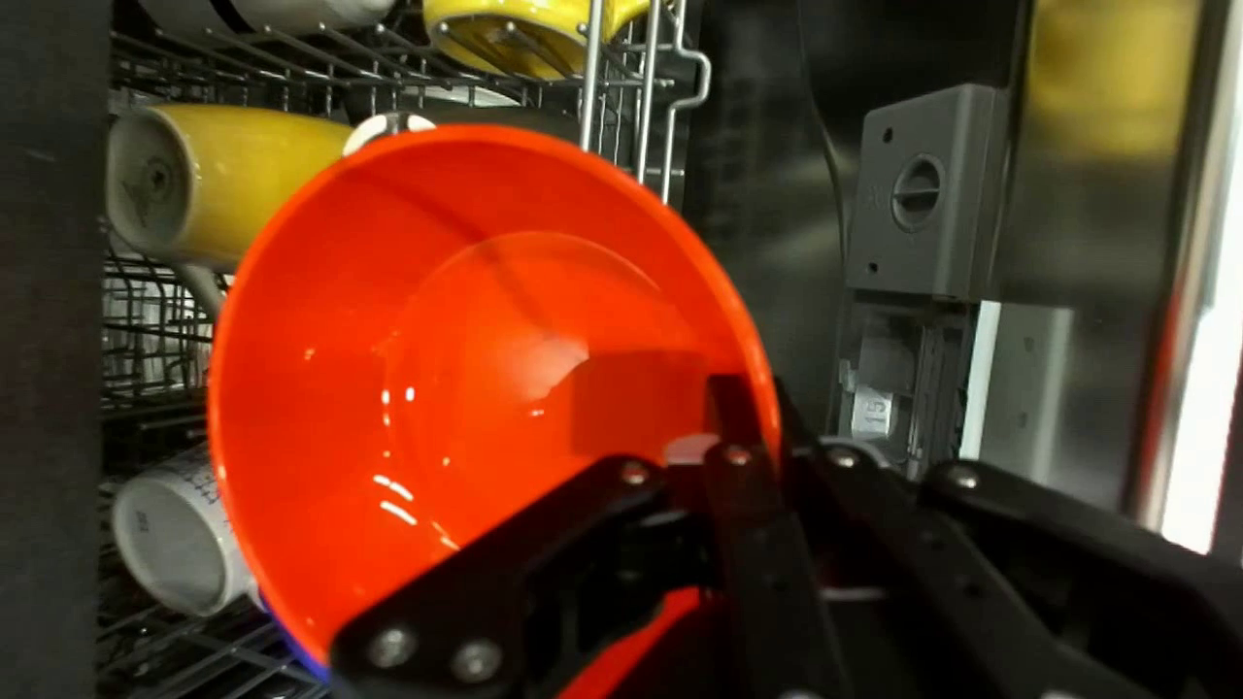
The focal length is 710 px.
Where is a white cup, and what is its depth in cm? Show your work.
Position in the image: (174, 544)
Edge pixels: (152, 468), (201, 617)
Span in pixels = sqrt((201 - 152)^2 + (617 - 468)^2) = 157 px
Physical span ≈ 7.8 cm
Depth = focal length * physical span / span in pixels = 710 * 7.8 / 157 = 35.3 cm
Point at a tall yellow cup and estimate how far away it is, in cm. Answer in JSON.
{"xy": [253, 179], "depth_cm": 31.3}
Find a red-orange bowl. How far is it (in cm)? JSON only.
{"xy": [465, 292], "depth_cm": 20.0}
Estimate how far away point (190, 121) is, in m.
0.302
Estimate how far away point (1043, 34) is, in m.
0.305
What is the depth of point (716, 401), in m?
0.153
